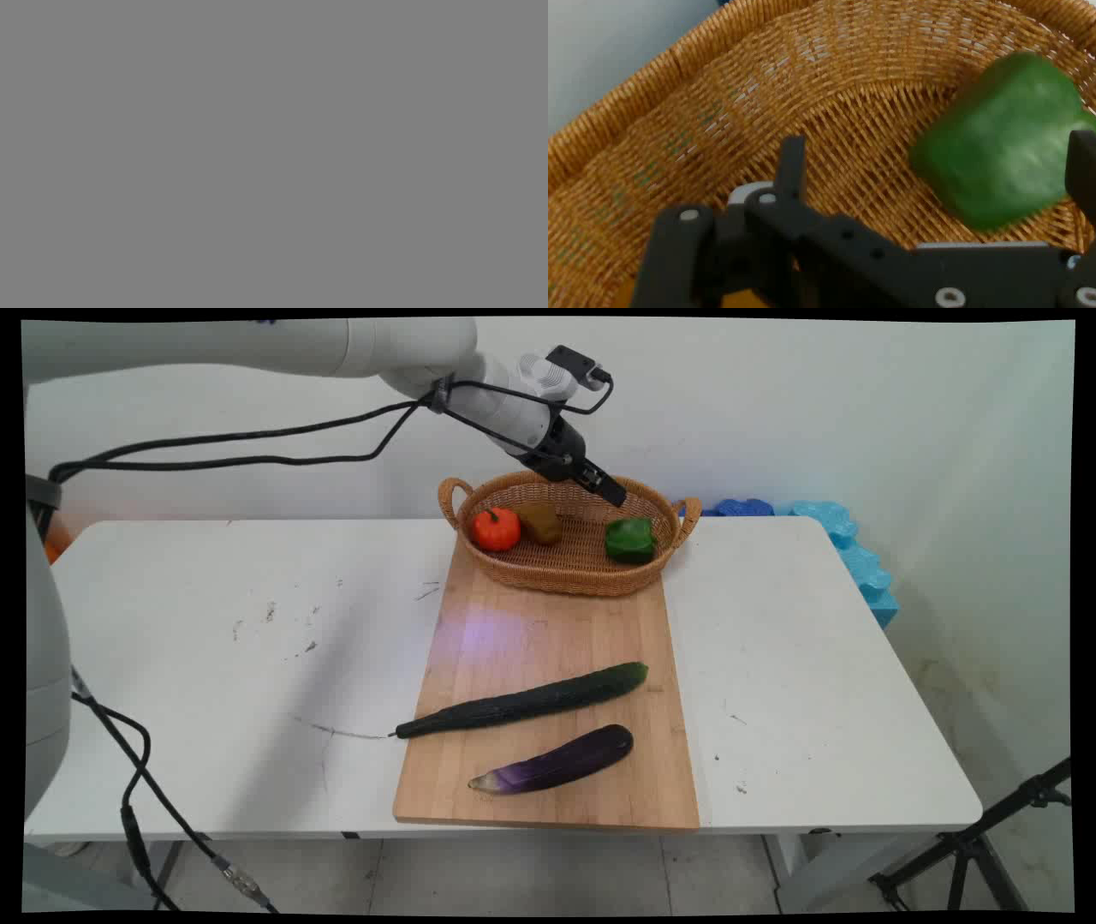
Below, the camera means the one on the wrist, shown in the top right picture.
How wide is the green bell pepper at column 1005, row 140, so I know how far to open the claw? Roughly 8.1 cm
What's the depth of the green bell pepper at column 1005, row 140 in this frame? Roughly 25.7 cm
